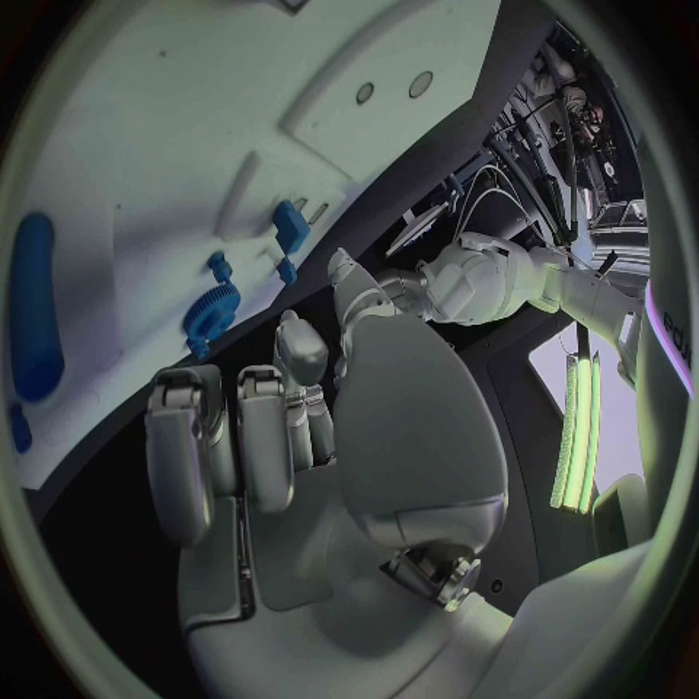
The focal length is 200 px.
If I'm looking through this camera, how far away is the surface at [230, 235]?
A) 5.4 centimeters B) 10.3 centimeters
B
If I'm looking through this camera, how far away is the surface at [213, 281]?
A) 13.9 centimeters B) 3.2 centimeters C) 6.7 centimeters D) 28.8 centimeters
A
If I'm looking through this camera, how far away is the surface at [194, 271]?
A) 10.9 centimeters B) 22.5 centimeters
A
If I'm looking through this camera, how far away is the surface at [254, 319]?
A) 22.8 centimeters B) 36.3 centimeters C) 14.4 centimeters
B
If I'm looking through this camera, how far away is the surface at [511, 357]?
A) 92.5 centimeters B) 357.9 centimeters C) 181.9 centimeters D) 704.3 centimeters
C
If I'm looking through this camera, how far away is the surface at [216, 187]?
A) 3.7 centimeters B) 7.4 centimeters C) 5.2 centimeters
B
